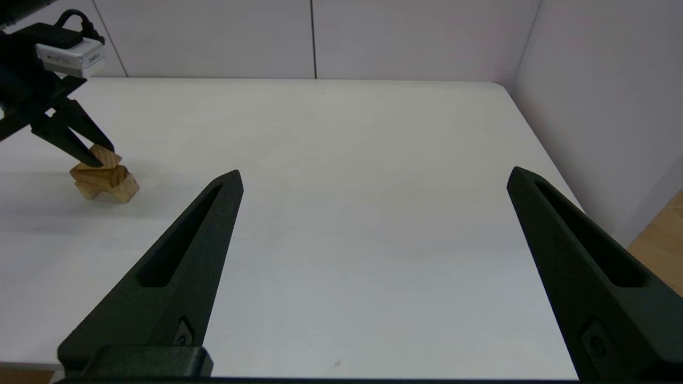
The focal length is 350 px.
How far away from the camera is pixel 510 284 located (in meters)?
0.344

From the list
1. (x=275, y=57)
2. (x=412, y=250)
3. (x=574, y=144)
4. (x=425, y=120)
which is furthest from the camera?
(x=275, y=57)

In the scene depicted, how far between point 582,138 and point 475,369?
0.355 metres

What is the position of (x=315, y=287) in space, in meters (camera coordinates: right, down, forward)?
(-0.027, 0.093, 0.341)

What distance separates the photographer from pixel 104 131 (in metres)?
0.565

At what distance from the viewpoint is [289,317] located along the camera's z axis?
31.7 cm

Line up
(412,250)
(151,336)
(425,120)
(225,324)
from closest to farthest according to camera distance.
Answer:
(151,336)
(225,324)
(412,250)
(425,120)

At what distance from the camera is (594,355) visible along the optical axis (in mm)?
77

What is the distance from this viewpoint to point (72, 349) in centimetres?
6.2

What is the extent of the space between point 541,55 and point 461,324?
0.488 m

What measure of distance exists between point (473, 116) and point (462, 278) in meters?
0.349

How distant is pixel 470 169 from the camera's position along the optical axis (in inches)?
19.05

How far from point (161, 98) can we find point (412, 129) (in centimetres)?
47.5

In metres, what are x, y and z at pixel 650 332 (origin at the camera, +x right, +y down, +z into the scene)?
(0.058, 0.026, 0.065)

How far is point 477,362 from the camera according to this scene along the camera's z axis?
0.287 metres

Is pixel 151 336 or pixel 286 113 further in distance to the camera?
pixel 286 113

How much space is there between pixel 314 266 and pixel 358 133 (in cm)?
26.9

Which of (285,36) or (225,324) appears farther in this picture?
(285,36)

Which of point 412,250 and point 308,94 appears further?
point 308,94

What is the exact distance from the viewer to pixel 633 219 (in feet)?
1.245

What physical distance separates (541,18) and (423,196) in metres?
0.397

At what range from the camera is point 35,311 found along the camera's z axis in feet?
1.057

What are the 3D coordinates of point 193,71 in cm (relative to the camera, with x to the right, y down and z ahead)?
(-29.6, -24.5, 68.3)
